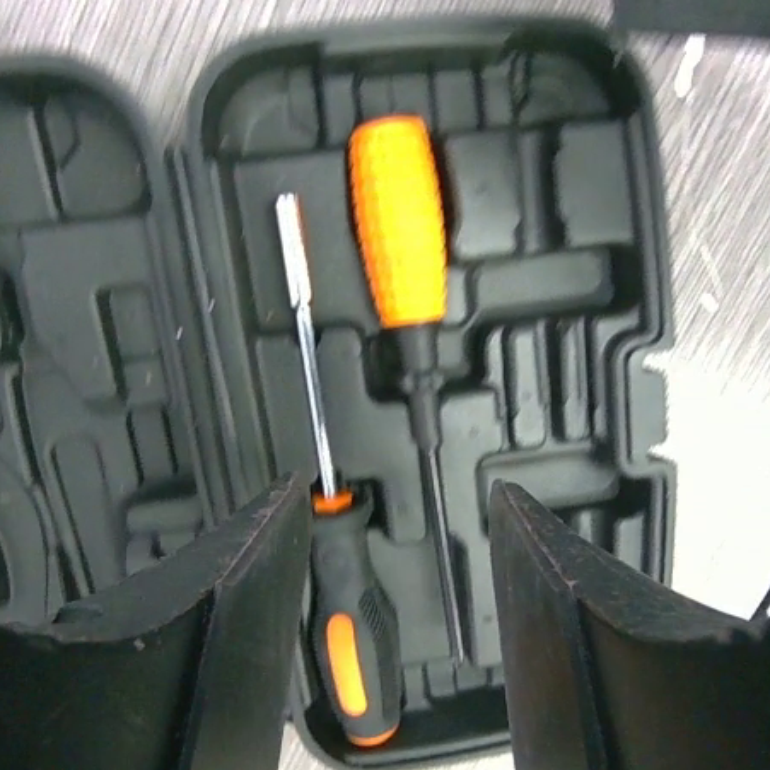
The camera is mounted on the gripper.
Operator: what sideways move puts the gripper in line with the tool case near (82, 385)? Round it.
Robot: Left: 0.10 metres
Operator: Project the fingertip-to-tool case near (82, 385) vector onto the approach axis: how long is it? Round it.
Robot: 0.06 metres
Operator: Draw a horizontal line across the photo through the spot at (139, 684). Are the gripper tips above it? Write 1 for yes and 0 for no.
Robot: 1
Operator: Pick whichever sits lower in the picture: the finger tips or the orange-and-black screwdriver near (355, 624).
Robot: The orange-and-black screwdriver near (355, 624)
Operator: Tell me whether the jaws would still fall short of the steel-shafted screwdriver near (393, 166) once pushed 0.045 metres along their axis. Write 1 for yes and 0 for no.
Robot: 1
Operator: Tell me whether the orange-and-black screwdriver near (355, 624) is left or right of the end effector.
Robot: Left
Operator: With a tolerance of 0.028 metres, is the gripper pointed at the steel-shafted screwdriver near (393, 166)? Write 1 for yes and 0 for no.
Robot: 1
